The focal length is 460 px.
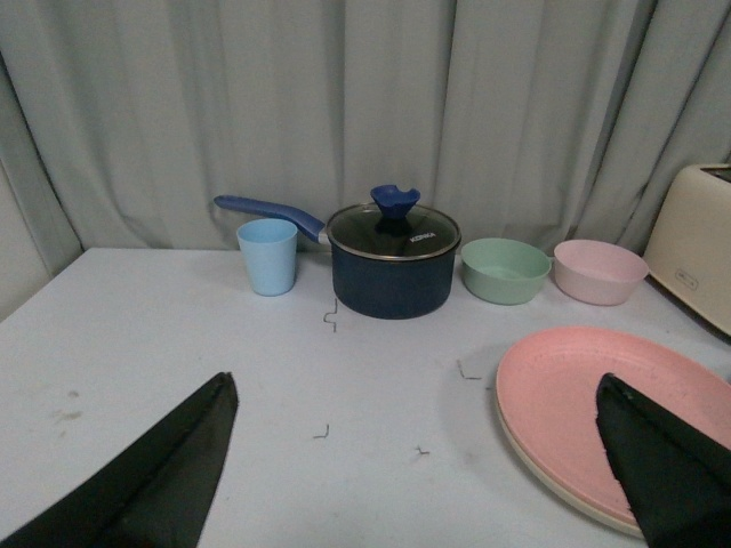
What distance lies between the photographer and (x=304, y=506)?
0.35 metres

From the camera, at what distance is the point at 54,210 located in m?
0.64

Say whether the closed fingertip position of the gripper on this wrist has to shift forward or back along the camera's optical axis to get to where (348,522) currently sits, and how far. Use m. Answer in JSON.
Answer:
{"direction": "forward", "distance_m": 0.235}

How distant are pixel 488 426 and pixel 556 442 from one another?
5.9 cm

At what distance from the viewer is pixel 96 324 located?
1.803 ft

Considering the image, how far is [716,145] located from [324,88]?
0.51 metres

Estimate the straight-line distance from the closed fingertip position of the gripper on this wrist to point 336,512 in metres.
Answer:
0.29

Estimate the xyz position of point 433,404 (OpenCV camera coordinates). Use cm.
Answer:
(6.6, 11.9, 43.9)

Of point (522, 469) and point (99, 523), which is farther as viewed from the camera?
point (522, 469)

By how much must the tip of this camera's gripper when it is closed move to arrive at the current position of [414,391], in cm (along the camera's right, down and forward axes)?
(4.0, 8.9, 35.5)

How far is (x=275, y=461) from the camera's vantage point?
0.38 metres

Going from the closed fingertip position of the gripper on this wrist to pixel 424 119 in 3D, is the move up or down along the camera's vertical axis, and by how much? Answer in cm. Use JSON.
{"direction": "up", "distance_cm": 22.4}

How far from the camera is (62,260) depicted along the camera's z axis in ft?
2.19

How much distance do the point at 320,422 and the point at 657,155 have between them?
55.3 cm

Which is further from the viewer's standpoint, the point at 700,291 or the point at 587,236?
the point at 587,236

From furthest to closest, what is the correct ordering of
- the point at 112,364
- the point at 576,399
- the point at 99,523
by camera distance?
the point at 112,364 → the point at 576,399 → the point at 99,523

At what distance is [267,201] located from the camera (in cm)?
63.9

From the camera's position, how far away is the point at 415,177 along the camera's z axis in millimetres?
618

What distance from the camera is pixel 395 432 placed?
16.14 inches

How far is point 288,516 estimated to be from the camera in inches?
13.39

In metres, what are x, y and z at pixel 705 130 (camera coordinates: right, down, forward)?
(0.433, -0.191, 0.575)

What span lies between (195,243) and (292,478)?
441mm

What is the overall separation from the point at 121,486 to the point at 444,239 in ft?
1.67

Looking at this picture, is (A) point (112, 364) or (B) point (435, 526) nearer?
(B) point (435, 526)

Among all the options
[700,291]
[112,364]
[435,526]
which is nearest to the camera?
[435,526]

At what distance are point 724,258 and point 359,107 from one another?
46.7cm

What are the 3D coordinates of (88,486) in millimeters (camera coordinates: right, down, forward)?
(-41, 30, 66)
